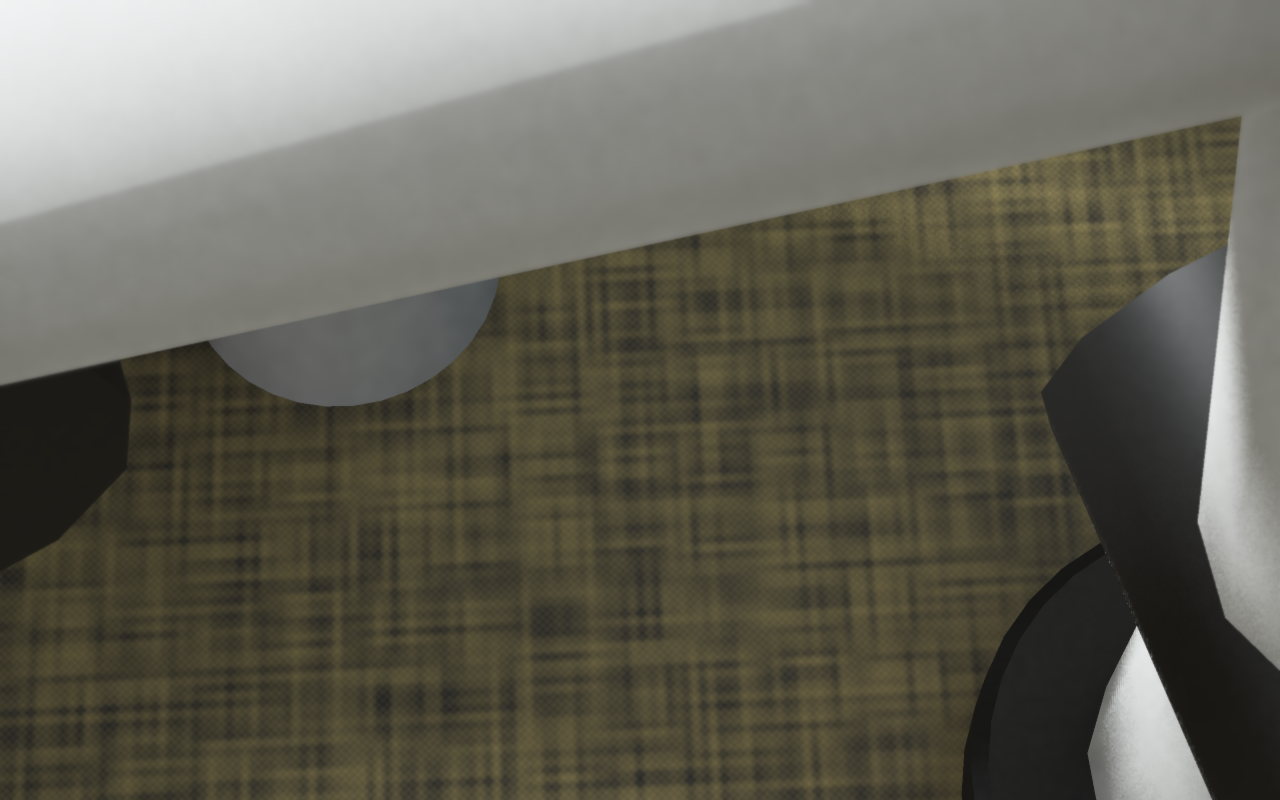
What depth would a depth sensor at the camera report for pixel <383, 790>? I'd estimate 70.6 cm.
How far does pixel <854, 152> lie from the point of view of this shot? 25.7 cm.
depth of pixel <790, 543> About 72.9 cm.
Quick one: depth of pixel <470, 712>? 71.3 cm.
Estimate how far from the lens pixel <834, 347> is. Roughly 75.0 cm from the viewpoint.
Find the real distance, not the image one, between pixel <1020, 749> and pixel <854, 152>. Around 43.5 cm.
